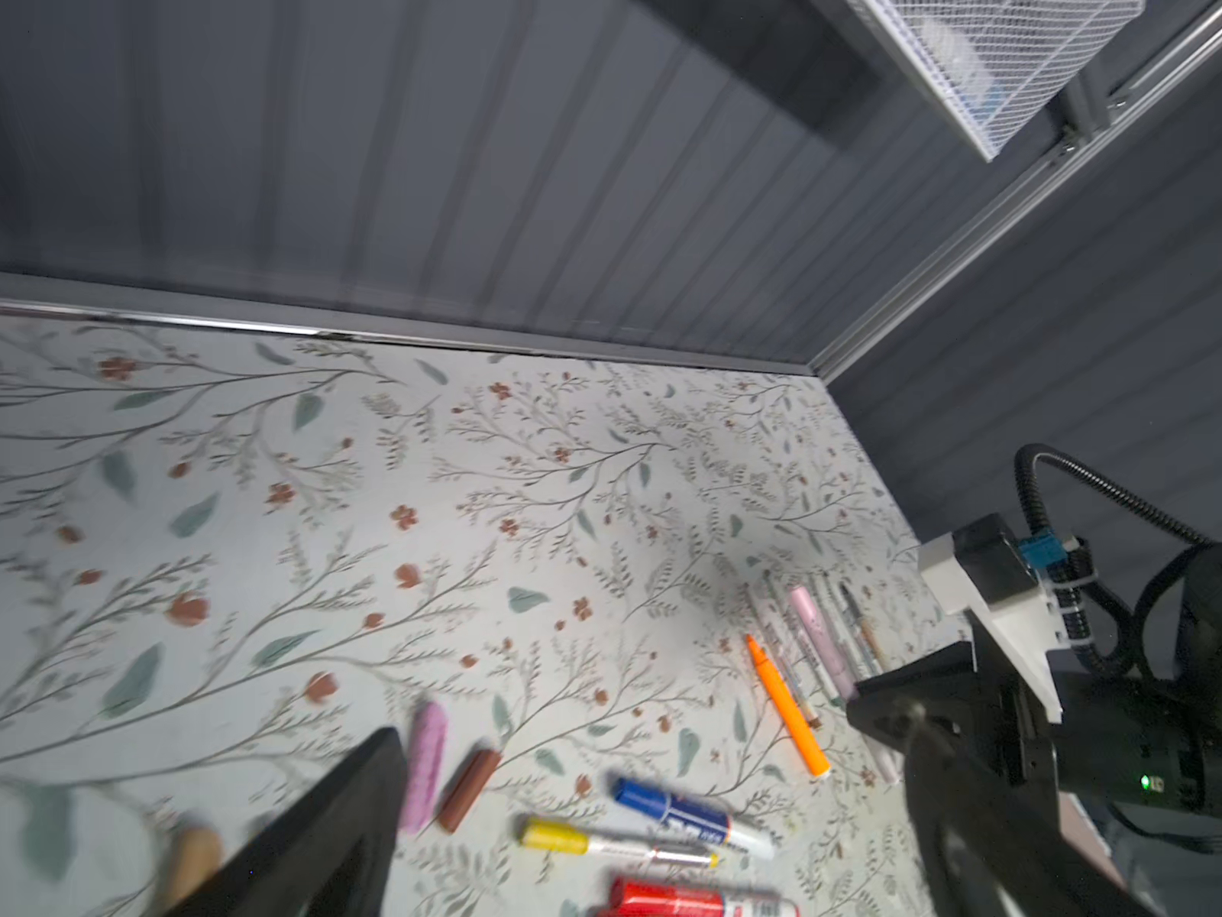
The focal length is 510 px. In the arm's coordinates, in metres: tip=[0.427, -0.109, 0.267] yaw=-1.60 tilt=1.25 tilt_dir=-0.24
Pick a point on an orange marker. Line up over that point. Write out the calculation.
Orange marker: at (816, 762)
Going straight down, the gripper lands at: (372, 881)
Error right in the image ~ 0.324 m
Error up in the image ~ 0.084 m
Image right, in the arm's axes = (cos(yaw), sin(yaw)) = (cos(-1.60), sin(-1.60)) = (-0.029, -1.000)
Image up, in the arm's axes = (-sin(yaw), cos(yaw)) = (1.000, -0.029)
Move = error right * image right + error up * image up = 0.324 * (-0.029, -1.000) + 0.084 * (1.000, -0.029) = (0.075, -0.326) m
Goal = tip + move = (0.427, -0.109) + (0.075, -0.326) = (0.502, -0.435) m
Length of the move = sqrt(0.075**2 + (-0.326)**2) = 0.335 m
Lined up to begin with (within 0.02 m)? 0.335 >= 0.02, so no
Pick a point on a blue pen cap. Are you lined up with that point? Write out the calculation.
Blue pen cap: at (638, 797)
Going straight down, the gripper lands at: (372, 881)
Error right in the image ~ 0.145 m
Error up in the image ~ 0.044 m
Image right, in the arm's axes = (cos(yaw), sin(yaw)) = (cos(-1.60), sin(-1.60)) = (-0.029, -1.000)
Image up, in the arm's axes = (-sin(yaw), cos(yaw)) = (1.000, -0.029)
Move = error right * image right + error up * image up = 0.145 * (-0.029, -1.000) + 0.044 * (1.000, -0.029) = (0.040, -0.146) m
Goal = tip + move = (0.427, -0.109) + (0.040, -0.146) = (0.467, -0.255) m
Length of the move = sqrt(0.040**2 + (-0.146)**2) = 0.151 m
Lined up (within 0.02 m)? 0.151 >= 0.02, so no
